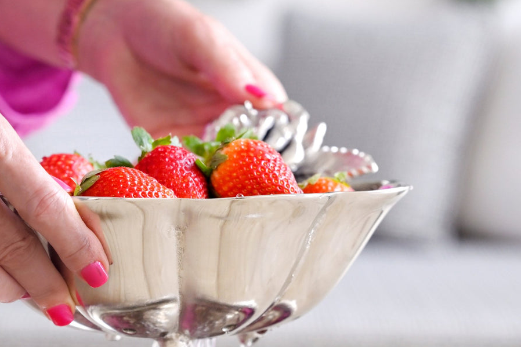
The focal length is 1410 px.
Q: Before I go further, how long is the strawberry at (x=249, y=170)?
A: 39 mm
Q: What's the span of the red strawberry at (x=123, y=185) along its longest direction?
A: 36 mm
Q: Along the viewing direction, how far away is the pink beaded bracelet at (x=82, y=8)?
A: 776 mm
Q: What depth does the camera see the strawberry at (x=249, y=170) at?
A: 562 mm
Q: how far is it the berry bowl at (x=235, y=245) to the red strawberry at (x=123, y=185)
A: 50 mm
